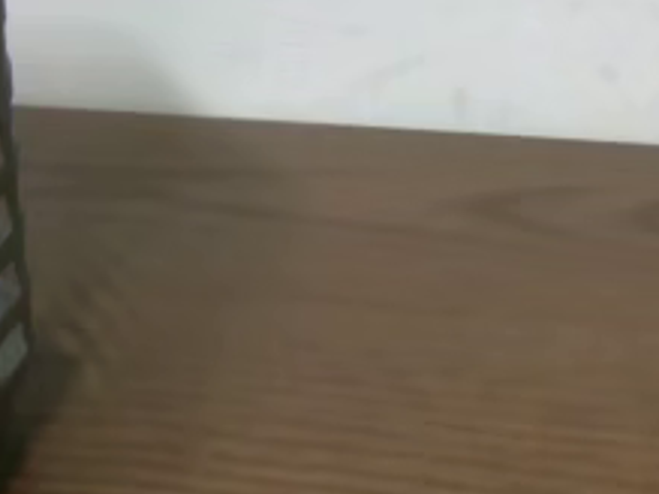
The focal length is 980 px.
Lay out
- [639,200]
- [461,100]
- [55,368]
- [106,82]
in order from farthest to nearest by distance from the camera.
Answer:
[106,82] > [461,100] > [639,200] > [55,368]

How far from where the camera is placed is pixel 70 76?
635 millimetres

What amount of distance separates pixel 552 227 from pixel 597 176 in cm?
7.0

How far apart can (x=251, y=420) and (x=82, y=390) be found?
7.0cm

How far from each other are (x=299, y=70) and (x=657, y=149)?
0.219 meters

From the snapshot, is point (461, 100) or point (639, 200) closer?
point (639, 200)

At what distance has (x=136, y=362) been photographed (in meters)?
0.416

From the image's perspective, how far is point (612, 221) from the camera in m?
0.495

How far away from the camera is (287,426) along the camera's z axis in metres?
0.375

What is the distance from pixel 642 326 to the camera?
412mm

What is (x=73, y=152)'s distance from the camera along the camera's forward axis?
0.595 meters

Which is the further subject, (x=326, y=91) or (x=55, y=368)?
(x=326, y=91)

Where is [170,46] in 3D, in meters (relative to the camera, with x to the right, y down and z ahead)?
(-0.089, -0.117, 0.611)

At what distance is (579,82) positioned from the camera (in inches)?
22.25

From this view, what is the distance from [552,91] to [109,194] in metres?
0.253

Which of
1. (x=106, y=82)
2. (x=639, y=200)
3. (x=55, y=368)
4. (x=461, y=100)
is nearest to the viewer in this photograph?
(x=55, y=368)

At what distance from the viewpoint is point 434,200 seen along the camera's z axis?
0.524 m

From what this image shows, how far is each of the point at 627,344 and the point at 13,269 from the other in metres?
0.238

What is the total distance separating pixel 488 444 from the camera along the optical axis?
35.5 cm

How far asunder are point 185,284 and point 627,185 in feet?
0.798

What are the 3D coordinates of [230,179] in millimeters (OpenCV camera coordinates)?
(-50, -36, 556)

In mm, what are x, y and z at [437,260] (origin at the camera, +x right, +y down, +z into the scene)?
(53, 7, 471)
